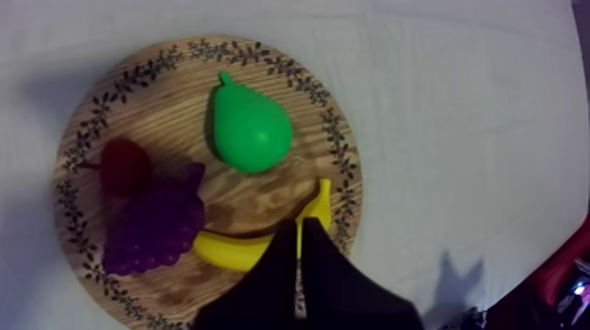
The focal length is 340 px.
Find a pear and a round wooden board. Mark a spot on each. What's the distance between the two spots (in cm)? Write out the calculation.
Pear: at (253, 128), depth: about 28.8 cm
Round wooden board: at (146, 104), depth: about 29.8 cm
Difference in the image plane: about 10.9 cm
Depth difference = 29.8 - 28.8 = 1.0 cm
Distance = sqrt(difference in the image plane^2 + depth difference^2) = sqrt(10.9^2 + 1.0^2) = 10.9 cm
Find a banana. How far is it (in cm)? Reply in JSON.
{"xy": [234, 254], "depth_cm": 31.0}
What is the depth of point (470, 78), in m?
0.475
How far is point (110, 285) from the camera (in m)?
0.290
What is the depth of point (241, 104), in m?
0.294
